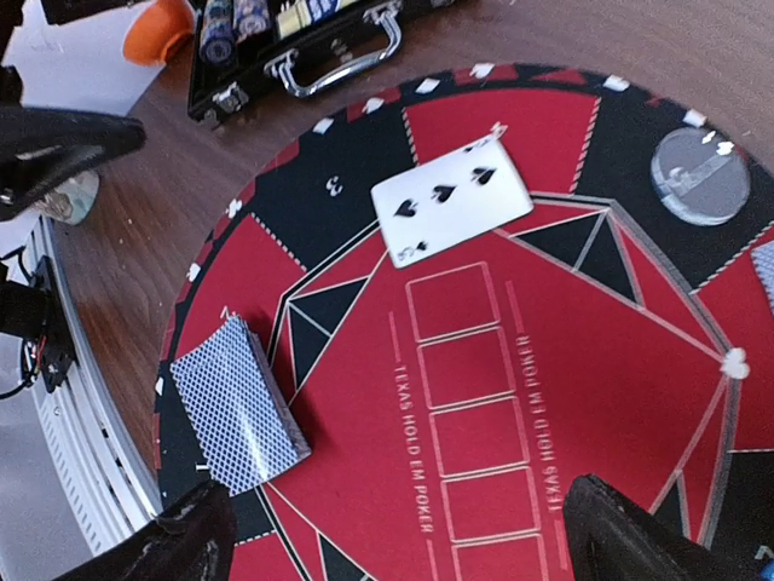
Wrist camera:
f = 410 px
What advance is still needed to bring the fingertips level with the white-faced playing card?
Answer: Approximately 16.9 cm.
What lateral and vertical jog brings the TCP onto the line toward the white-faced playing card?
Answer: 4.1 cm to the right / 4.5 cm up.
